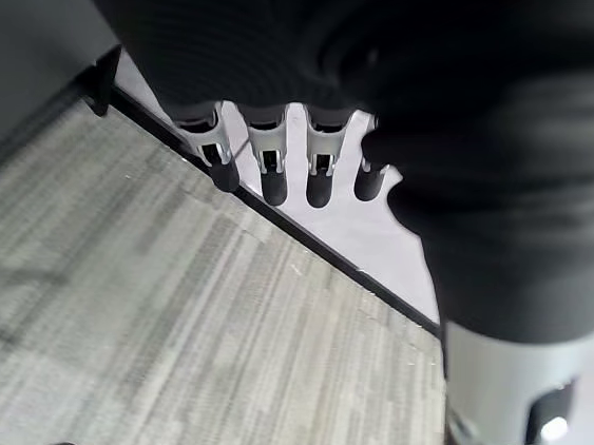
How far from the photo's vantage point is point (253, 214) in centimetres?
78.8

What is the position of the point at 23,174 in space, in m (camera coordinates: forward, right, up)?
(0.535, -0.430, 0.074)

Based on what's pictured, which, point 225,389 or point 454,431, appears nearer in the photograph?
point 454,431

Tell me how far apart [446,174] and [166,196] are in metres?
0.679

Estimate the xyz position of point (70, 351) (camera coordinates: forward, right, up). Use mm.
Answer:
(459, -320, -183)

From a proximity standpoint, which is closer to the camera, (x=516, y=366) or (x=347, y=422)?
(x=516, y=366)

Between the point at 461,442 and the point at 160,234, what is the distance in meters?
0.615

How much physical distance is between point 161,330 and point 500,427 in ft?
1.824

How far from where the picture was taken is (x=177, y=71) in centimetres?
8.4

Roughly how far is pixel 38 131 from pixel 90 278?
276 millimetres

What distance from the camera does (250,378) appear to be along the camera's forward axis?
59.6cm

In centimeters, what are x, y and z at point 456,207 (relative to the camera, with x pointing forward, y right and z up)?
(6.8, 3.3, 0.3)

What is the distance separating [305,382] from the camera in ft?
2.160

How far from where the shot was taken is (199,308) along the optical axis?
604mm

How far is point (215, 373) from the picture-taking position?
1.847 feet

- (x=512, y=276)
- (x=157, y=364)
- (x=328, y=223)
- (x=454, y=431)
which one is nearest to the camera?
(x=512, y=276)

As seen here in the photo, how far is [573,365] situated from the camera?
0.074 metres

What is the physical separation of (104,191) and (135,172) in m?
0.076

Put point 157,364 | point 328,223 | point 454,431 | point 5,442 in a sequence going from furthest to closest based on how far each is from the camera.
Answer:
point 328,223 > point 157,364 > point 5,442 > point 454,431

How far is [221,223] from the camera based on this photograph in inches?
28.47

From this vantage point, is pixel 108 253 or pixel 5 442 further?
pixel 108 253

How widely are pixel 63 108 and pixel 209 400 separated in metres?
0.574

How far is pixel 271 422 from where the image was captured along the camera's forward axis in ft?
1.907
